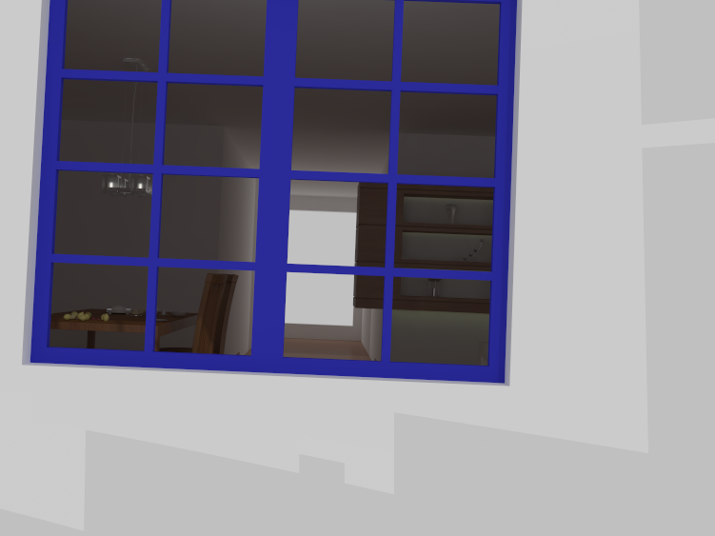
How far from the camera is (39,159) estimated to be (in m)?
2.98

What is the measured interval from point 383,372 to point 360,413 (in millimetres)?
178

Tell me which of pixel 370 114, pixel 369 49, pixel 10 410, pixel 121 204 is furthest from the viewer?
pixel 121 204

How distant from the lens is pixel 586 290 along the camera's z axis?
2.98m

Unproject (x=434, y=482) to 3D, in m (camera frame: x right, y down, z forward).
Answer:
(0.26, 0.74, 2.95)

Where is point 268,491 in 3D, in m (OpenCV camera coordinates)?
(-0.31, 0.77, 2.93)

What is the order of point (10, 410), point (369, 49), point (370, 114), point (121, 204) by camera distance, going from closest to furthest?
1. point (10, 410)
2. point (369, 49)
3. point (370, 114)
4. point (121, 204)

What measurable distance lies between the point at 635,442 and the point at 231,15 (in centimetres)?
308

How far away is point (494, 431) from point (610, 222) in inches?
32.7

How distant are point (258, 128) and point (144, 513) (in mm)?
5708

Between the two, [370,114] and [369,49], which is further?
[370,114]

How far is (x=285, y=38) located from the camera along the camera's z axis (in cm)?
303

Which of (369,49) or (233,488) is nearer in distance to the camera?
(233,488)

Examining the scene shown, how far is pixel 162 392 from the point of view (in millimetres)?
2918

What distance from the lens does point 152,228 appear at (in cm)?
301

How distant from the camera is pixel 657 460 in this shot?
298cm

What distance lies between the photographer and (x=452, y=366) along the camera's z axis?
3041 mm

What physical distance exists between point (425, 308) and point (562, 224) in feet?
15.9

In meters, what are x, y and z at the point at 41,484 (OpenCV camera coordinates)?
(-1.10, 0.75, 2.90)

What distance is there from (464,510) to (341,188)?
10.7 meters

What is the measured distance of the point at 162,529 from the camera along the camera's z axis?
291 centimetres

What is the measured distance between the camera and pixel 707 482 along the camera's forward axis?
2.98m

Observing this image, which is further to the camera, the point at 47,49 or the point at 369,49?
the point at 369,49
